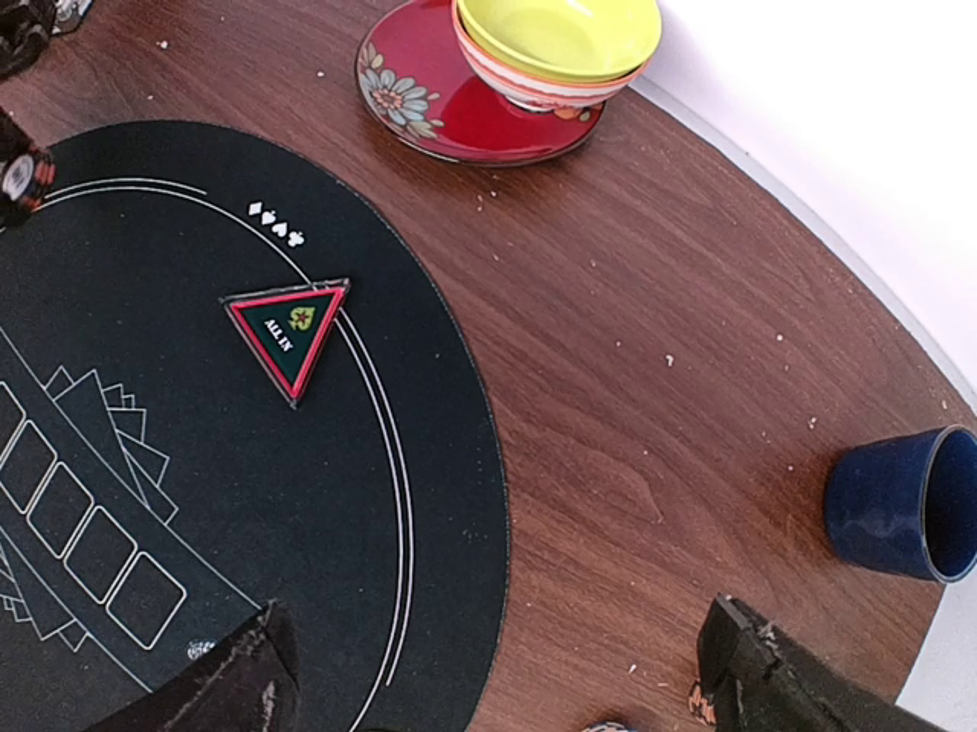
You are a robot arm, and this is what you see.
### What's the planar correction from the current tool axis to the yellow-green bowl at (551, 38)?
Right: 30 millimetres, up: 156 millimetres

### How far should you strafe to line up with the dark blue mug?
Right: 211 millimetres

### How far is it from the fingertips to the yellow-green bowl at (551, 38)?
301 millimetres

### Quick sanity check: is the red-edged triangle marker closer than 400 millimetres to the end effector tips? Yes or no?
Yes

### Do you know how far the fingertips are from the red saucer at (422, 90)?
298 millimetres

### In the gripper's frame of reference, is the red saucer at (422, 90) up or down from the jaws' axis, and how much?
Up: 125 millimetres

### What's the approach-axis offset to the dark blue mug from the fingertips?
101 millimetres

